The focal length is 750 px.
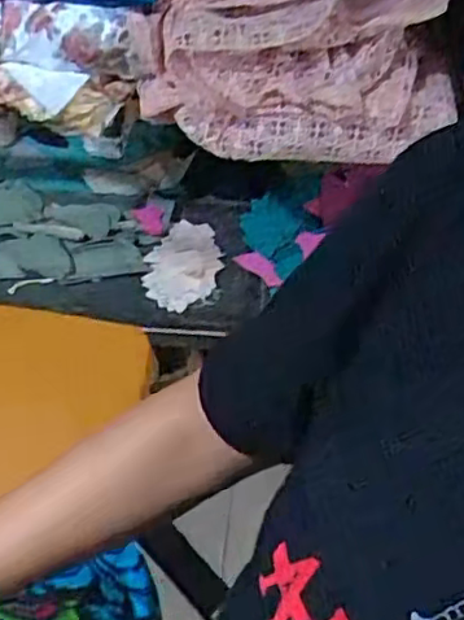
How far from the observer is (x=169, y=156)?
44.83 inches

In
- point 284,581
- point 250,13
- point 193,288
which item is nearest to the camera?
point 284,581

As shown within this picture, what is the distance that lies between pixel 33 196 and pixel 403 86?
0.562m

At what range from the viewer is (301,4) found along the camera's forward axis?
713mm

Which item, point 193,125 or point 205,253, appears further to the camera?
point 205,253

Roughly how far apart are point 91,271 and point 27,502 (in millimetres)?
577

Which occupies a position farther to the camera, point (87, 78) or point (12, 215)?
point (12, 215)

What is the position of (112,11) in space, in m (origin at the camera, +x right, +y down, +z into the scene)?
(-0.121, -0.302, 0.742)

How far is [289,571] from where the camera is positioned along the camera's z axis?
0.256m

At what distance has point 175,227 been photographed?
104.0 cm

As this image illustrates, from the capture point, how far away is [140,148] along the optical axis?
1.146m

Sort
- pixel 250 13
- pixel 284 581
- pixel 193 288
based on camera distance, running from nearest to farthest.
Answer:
pixel 284 581 < pixel 250 13 < pixel 193 288

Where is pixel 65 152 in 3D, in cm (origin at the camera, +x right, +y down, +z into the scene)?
(-25.7, -24.3, 113.5)

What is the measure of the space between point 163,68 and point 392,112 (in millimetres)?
234

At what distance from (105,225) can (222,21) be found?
1.239 feet

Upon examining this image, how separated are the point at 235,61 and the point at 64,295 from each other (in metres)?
0.382

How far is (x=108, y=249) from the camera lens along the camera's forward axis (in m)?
0.994

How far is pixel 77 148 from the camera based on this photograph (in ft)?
3.706

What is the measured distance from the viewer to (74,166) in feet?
3.678

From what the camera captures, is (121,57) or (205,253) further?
(205,253)

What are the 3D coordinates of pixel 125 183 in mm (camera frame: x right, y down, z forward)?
(-161, -190, 1110)

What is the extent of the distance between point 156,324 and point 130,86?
0.990ft

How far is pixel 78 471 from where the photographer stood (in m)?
0.430
